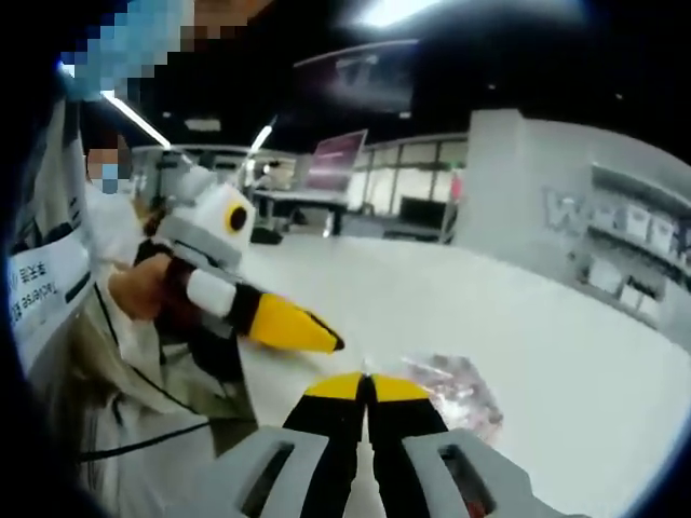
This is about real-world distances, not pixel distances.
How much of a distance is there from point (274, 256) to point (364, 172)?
518.9 cm

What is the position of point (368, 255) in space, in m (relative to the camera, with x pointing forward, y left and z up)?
(0.600, -0.023, 0.036)

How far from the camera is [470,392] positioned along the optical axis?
0.151 m

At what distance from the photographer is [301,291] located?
29.7cm

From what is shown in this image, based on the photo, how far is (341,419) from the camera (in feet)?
0.212

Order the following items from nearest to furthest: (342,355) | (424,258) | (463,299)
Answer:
(342,355) → (463,299) → (424,258)

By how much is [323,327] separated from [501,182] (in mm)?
2990

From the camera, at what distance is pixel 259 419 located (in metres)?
0.104

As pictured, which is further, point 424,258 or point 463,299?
point 424,258

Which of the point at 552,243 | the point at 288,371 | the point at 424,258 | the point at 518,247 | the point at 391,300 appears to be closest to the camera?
the point at 288,371

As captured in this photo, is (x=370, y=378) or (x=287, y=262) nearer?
(x=370, y=378)

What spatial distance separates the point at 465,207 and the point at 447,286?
8.794 feet

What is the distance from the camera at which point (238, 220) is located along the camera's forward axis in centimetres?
18.0

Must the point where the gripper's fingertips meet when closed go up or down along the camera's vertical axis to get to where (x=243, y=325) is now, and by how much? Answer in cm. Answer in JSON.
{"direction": "up", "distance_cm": 2.0}

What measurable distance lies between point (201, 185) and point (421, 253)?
726mm

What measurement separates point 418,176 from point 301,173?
296.0 cm

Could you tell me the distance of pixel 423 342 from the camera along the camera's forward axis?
8.87 inches

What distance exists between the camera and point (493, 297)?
41.7 centimetres

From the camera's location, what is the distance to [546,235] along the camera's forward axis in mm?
1956

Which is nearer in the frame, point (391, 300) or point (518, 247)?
point (391, 300)

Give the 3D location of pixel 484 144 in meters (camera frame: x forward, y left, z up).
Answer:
(2.340, -1.620, 1.630)

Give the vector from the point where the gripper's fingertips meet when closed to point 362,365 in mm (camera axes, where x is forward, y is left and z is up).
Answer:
(49, 9, -24)

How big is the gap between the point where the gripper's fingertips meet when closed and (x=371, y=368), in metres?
0.054

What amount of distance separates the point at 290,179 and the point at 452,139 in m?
3.876

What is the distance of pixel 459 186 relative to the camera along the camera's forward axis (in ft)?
8.556

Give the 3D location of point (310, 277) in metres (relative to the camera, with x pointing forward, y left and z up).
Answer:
(0.356, 0.078, -0.014)

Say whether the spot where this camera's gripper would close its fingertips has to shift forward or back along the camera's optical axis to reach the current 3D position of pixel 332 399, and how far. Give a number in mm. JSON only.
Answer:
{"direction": "back", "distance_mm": 48}
